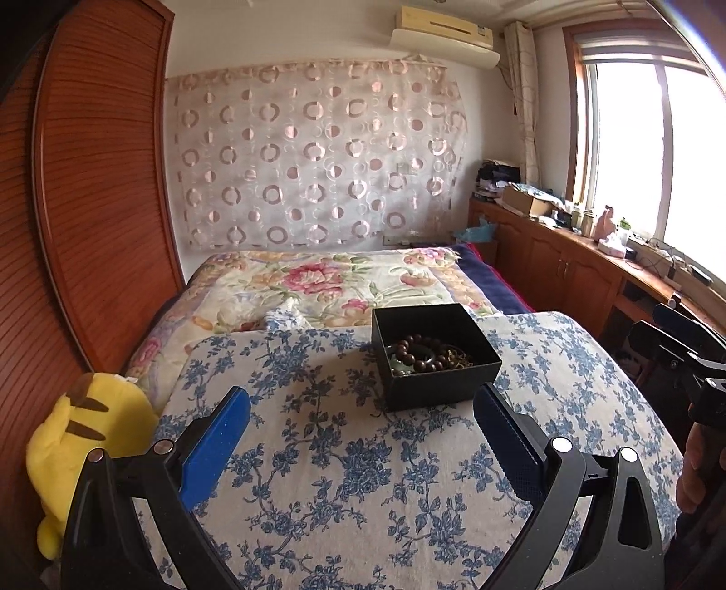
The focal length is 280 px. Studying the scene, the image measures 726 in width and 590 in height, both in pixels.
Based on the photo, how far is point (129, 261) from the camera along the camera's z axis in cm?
73.9

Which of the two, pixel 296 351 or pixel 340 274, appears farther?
pixel 340 274

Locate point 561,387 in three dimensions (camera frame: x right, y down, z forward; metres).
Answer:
(0.275, 0.109, 0.304)

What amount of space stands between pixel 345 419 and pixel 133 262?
1.00 m

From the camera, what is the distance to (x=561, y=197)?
5.052 feet

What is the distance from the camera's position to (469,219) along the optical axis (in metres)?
2.21

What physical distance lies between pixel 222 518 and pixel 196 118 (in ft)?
7.64

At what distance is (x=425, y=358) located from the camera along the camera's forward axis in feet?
1.15

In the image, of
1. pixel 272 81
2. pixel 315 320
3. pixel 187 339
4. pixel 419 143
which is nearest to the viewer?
pixel 187 339

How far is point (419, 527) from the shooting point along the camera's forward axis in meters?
0.18

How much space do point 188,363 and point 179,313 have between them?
0.63 meters

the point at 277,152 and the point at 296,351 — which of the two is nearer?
the point at 296,351

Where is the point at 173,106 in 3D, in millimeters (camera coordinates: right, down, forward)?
(-1441, -1541, 1326)

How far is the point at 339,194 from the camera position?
1990 millimetres

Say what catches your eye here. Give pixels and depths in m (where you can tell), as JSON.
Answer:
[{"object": "blue-flowered cloth", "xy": [345, 477], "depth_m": 0.226}, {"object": "brown bead bracelet", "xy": [420, 352]}, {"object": "yellow plush toy", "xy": [86, 436]}]

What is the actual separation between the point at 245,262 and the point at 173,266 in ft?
1.23

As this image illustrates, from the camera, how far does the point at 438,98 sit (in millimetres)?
1656

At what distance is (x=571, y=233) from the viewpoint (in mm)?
1297
